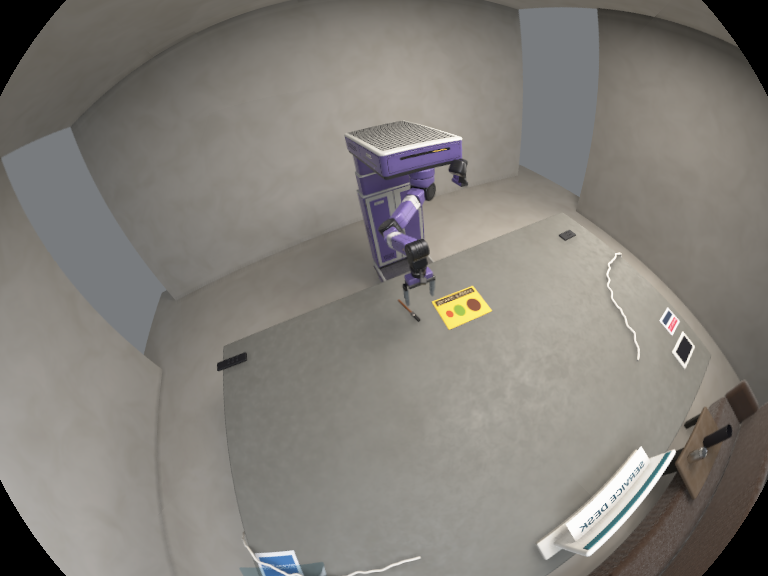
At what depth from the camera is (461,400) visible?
0.980 m

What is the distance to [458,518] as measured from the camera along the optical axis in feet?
2.123

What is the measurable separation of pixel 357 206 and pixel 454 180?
2119mm

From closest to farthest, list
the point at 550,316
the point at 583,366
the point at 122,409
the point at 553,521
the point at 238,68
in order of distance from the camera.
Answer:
the point at 553,521 < the point at 583,366 < the point at 550,316 < the point at 122,409 < the point at 238,68

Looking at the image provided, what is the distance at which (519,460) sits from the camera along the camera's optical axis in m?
0.751

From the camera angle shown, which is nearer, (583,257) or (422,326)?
(422,326)

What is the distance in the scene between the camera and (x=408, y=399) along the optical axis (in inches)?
40.33

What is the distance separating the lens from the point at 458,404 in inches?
38.21

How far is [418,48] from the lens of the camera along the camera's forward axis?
82.03 inches

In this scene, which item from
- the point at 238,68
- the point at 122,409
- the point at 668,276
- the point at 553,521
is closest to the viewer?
the point at 553,521

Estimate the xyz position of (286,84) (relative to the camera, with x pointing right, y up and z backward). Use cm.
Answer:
(-101.0, 210.9, -196.3)

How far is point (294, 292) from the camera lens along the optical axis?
8.771 ft

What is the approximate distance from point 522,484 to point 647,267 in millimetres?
3308

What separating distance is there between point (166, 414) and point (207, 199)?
95.56 inches

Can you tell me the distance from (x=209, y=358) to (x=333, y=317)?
183.7 centimetres

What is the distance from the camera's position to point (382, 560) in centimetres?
56.2

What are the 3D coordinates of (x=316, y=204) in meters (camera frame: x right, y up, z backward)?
(-0.846, 1.047, -3.054)

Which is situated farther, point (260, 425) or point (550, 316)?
point (550, 316)

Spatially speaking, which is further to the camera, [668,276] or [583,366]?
[668,276]

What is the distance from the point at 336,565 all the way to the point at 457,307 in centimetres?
132.7

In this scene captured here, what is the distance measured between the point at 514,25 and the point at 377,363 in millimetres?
4608

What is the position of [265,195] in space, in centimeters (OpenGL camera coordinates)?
(-140.2, 109.4, -270.7)

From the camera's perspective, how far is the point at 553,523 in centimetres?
52.5
